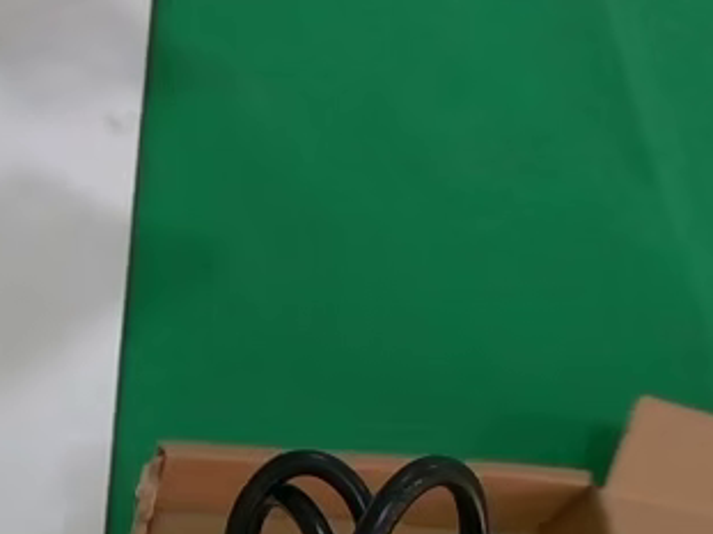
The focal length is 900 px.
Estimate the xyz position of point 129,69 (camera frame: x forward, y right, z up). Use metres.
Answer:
(0.479, -0.119, 0.102)

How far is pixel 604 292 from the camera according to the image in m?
0.485

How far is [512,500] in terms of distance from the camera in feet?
1.203

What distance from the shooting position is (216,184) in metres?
0.451

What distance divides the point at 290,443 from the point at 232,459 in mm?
62

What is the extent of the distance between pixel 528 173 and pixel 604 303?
0.087m

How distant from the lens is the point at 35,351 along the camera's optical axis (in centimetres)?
36.9

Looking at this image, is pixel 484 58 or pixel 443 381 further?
pixel 484 58

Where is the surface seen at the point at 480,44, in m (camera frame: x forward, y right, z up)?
(0.570, 0.073, 0.132)

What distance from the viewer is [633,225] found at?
1.703ft

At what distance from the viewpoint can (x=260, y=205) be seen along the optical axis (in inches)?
17.80

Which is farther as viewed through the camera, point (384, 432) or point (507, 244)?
point (507, 244)

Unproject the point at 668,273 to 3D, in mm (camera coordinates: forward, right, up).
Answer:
(506, 169, -5)

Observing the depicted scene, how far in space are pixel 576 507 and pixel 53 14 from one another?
363 millimetres

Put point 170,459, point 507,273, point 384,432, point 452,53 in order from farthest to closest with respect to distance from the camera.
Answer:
point 452,53 > point 507,273 > point 384,432 > point 170,459

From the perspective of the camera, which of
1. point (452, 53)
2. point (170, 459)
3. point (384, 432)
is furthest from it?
point (452, 53)

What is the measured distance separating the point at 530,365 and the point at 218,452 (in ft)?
0.605

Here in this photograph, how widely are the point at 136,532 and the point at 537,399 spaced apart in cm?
21.1

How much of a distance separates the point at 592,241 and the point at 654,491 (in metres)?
0.170

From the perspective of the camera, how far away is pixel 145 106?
0.467 metres

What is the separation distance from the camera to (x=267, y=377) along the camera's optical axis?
0.397 m

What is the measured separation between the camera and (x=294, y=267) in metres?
0.437
